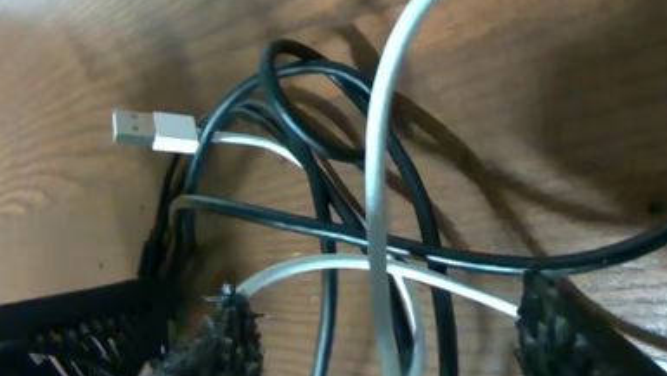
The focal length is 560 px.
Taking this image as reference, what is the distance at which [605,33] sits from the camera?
12.4 cm

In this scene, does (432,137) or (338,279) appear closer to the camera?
(432,137)

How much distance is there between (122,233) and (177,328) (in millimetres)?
78

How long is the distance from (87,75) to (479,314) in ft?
1.009

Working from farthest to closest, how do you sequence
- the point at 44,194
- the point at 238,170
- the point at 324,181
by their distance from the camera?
the point at 44,194 → the point at 238,170 → the point at 324,181

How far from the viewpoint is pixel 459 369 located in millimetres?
160

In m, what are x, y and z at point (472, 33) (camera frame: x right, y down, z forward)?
(0.038, -0.043, 0.150)

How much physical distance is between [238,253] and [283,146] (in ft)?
0.189

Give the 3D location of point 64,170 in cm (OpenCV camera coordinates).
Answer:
(-18.4, -1.3, 39.9)

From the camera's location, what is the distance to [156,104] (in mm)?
293

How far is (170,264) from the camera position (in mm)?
270

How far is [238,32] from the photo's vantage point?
236 millimetres

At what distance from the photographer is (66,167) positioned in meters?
0.399

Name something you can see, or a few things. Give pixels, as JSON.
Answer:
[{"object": "white cord", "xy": [378, 139]}]

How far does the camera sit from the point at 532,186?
14.0 centimetres

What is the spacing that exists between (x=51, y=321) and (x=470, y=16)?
18.7cm

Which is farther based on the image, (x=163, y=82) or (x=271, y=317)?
(x=163, y=82)

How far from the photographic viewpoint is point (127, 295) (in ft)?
0.814
